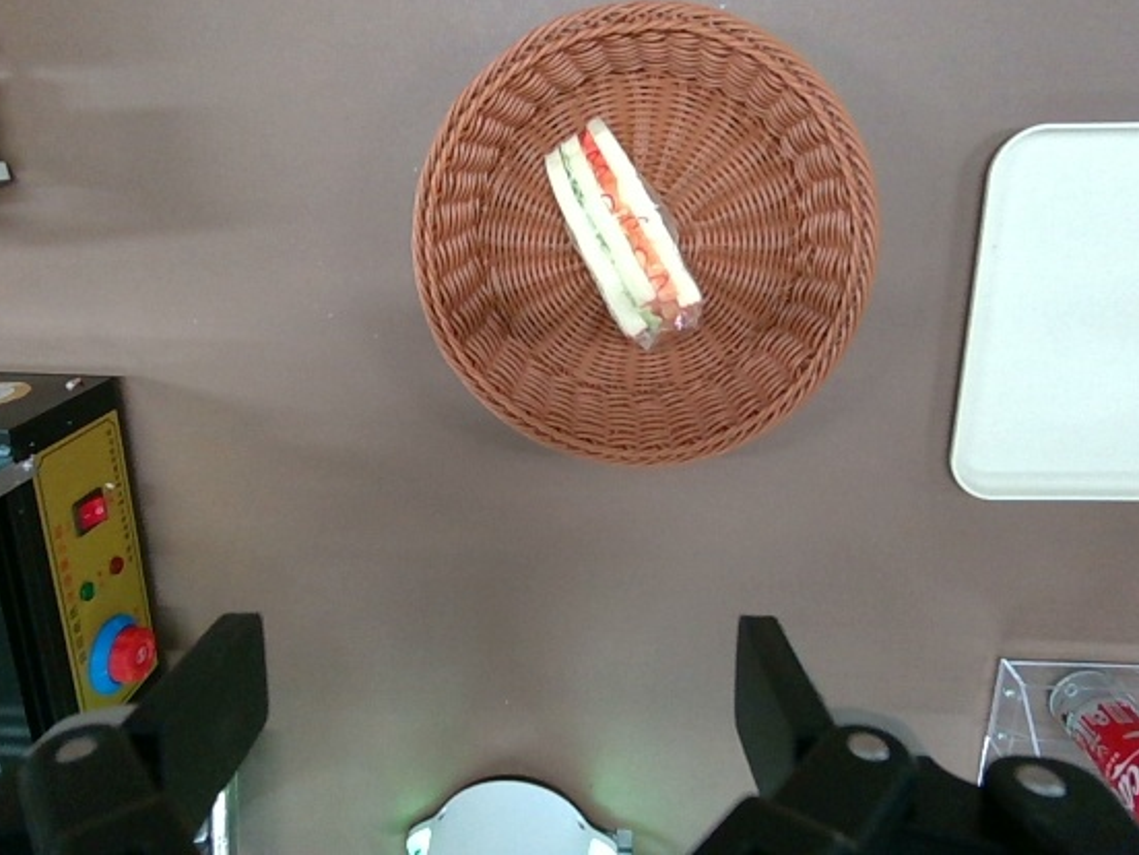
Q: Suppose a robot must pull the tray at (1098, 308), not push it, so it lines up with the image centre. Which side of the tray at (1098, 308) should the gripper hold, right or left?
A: left
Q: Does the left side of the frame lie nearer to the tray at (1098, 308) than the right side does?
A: no
